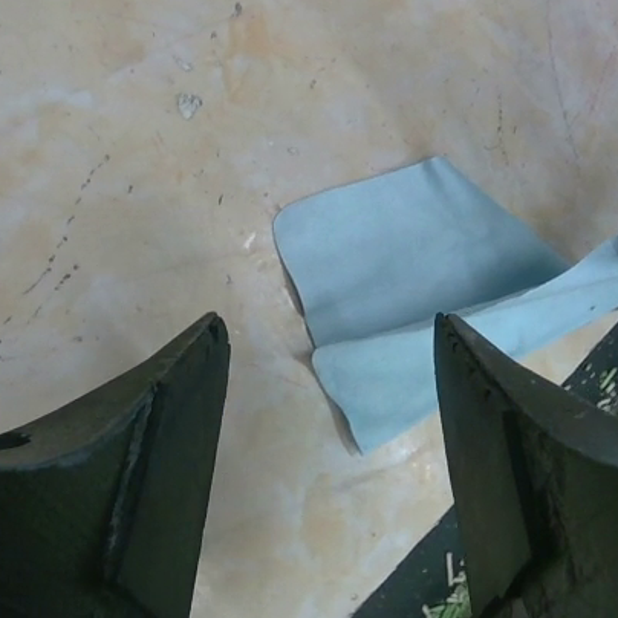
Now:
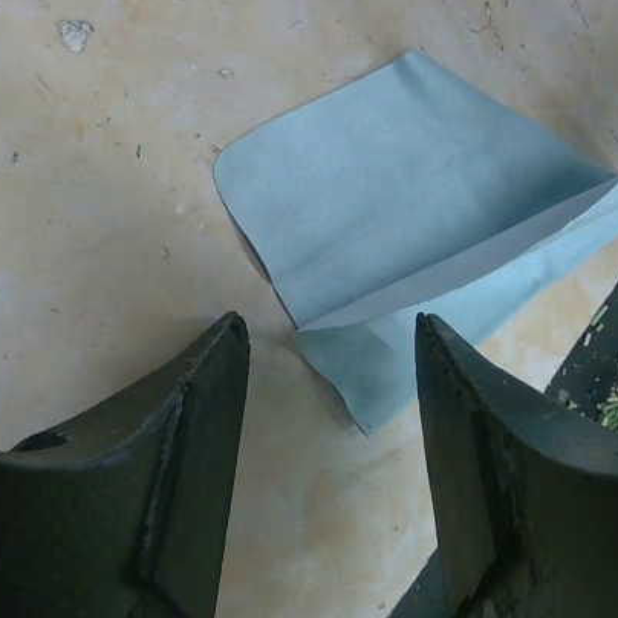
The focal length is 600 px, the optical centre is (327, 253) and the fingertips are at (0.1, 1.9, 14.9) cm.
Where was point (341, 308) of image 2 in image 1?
[353, 343]
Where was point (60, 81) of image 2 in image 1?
[171, 138]
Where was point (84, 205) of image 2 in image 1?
[174, 233]
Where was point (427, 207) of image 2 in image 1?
[432, 278]
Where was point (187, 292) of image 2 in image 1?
[238, 313]
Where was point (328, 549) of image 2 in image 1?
[317, 541]
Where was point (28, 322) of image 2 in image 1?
[118, 314]
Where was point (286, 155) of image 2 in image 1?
[329, 220]
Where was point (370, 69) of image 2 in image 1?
[403, 165]
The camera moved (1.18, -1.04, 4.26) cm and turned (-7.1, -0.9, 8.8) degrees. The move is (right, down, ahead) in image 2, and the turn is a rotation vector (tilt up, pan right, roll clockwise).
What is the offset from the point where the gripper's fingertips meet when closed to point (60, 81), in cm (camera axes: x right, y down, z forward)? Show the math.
In image 1: (171, 138)
Lens distortion: small
Without the rotation = (171, 138) rotated by (7.1, 0.9, -8.8) degrees = (155, 85)
Parallax in x = 155 - 60 = 95 px
Pixels from centre = 155 - 327 = -172 px
Depth = (focal length * move right - pixels from centre * move ahead) / parallax = (600 * 1.18 - (-172) * 4.26) / 95 = (708 - (-732.72)) / 95 = 1440.72 / 95 = 15.2 cm
Right of the camera = (x - centre x) * depth / focal length = (60 - 327) * 15.2 / 600 = -6.8 cm
Down from the camera = (y - centre y) * depth / focal length = (81 - 253) * 15.2 / 600 = -4.4 cm
Offset = (right, down, depth) - fingertips = (-6.8, -4.4, 15.2) - (0.1, 1.9, 14.9) = (-6.9, -6.3, 0.3) cm
Between the fingers? no
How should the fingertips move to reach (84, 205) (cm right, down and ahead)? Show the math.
In image 1: (174, 233)
Lens distortion: small
Without the rotation = (174, 233) rotated by (7.1, 0.9, -8.8) degrees = (176, 182)
Parallax in x = 176 - 84 = 92 px
Pixels from centre = 176 - 327 = -151 px
Depth = (focal length * move right - pixels from centre * move ahead) / parallax = (600 * 1.18 - (-151) * 4.26) / 92 = (708 - (-643.26)) / 92 = 1351.26 / 92 = 14.7 cm
Right of the camera = (x - centre x) * depth / focal length = (84 - 327) * 14.7 / 600 = -6.0 cm
Down from the camera = (y - centre y) * depth / focal length = (205 - 253) * 14.7 / 600 = -1.2 cm
Offset = (right, down, depth) - fingertips = (-6.0, -1.2, 14.7) - (0.1, 1.9, 14.9) = (-6.1, -3.1, -0.2) cm
Between the fingers? no
